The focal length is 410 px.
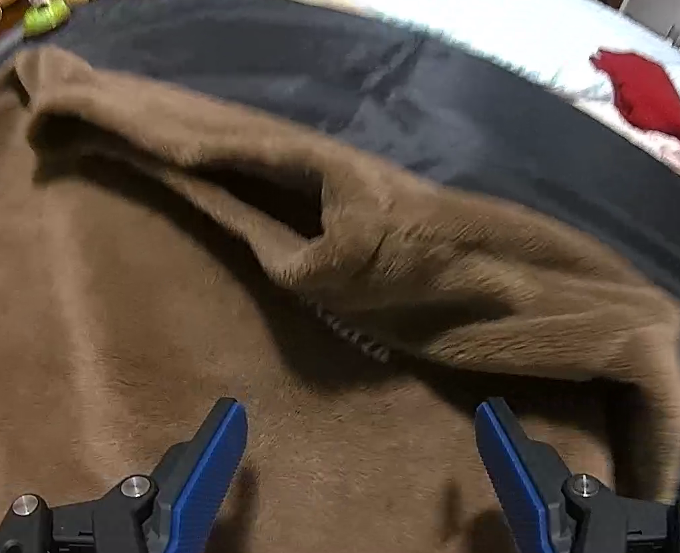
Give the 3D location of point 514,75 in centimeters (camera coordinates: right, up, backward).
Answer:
(15.2, 18.2, -31.3)

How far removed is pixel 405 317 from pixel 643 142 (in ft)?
2.889

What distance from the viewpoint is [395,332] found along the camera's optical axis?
0.455 ft

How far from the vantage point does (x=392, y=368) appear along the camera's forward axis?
14.0cm

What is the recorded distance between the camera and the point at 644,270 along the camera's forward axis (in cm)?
20.1

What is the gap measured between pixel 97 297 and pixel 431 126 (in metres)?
0.210

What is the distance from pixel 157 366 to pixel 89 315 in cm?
3.9

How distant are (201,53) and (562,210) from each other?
284 millimetres

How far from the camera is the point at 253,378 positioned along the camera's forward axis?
135 millimetres

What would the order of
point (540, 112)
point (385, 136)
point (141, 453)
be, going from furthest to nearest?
point (540, 112)
point (385, 136)
point (141, 453)

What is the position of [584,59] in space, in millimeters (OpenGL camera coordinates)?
(583, 540, -775)

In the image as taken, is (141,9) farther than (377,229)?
Yes

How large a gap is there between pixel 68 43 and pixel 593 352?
47.5cm

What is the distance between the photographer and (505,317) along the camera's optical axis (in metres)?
0.128

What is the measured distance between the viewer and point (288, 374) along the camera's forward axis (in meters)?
0.137

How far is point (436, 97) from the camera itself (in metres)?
0.268

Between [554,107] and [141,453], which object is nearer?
[141,453]

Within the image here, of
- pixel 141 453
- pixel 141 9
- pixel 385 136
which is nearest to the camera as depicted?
pixel 141 453

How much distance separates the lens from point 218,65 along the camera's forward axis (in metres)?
0.268

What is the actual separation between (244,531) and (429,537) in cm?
5.7

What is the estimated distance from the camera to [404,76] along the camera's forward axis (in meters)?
0.280

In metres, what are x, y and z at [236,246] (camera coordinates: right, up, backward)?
(-0.042, 0.012, -0.165)
